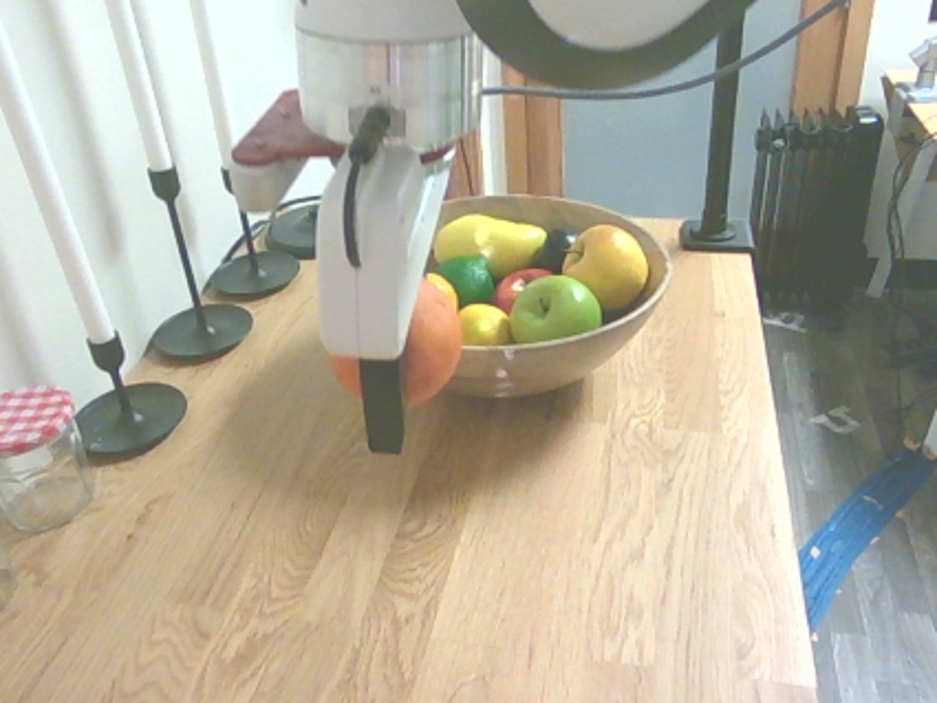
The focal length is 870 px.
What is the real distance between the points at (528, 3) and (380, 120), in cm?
11.5
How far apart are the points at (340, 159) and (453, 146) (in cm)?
6.8
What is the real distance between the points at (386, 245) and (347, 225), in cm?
1.9
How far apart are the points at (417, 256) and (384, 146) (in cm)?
5.5
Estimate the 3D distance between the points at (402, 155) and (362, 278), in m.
0.061
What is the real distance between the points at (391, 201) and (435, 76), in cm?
6.5
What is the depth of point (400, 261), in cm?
35.7
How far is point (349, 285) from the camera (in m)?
0.358
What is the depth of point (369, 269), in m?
0.355
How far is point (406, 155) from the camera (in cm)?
38.1
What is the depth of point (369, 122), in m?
0.364
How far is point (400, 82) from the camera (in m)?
0.372
